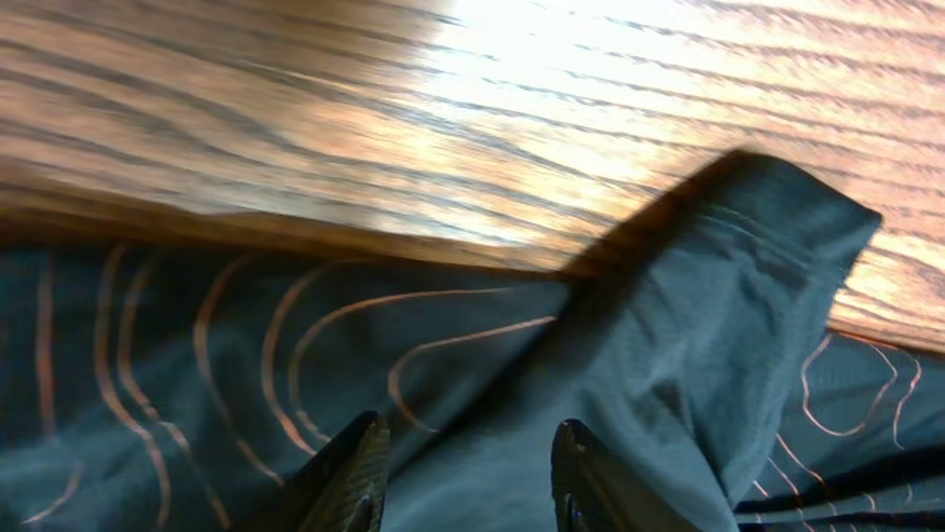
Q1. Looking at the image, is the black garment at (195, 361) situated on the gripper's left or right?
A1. Left

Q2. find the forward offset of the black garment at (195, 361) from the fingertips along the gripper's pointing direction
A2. 6 millimeters

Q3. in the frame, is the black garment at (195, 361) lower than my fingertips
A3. No

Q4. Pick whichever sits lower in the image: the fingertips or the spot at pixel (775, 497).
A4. The spot at pixel (775, 497)

